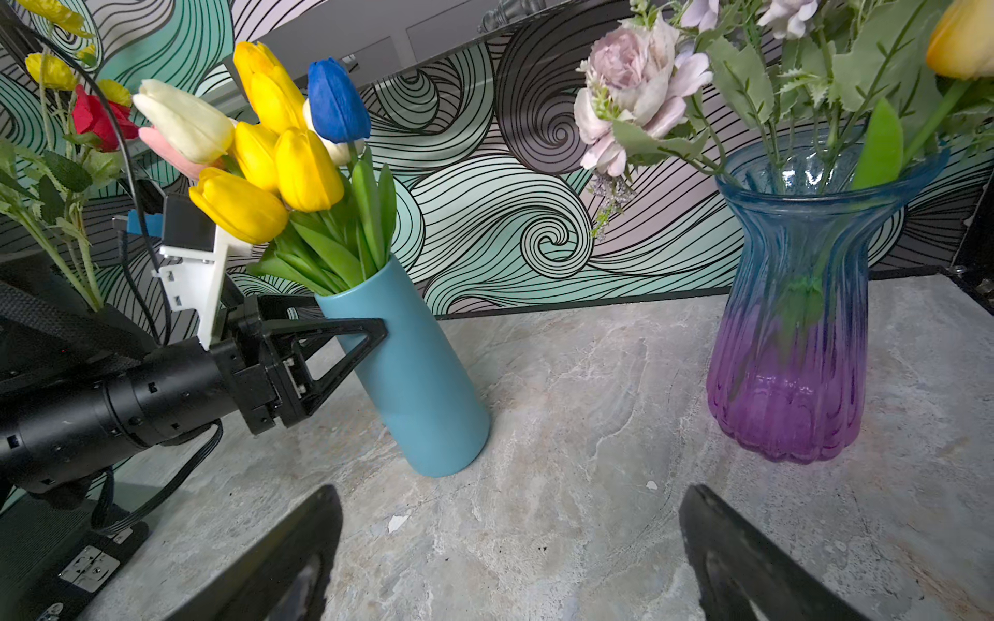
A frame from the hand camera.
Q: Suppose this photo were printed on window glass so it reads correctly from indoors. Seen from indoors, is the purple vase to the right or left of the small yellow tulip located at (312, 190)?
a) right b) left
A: a
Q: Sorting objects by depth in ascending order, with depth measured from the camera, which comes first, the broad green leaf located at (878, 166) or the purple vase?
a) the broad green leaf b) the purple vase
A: a
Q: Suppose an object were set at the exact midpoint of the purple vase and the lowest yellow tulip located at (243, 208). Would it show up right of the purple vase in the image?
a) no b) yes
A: a
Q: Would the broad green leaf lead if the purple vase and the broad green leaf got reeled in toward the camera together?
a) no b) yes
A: b
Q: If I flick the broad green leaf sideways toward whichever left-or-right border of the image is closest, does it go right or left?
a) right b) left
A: a
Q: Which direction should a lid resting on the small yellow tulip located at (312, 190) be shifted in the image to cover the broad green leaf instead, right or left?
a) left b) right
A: b
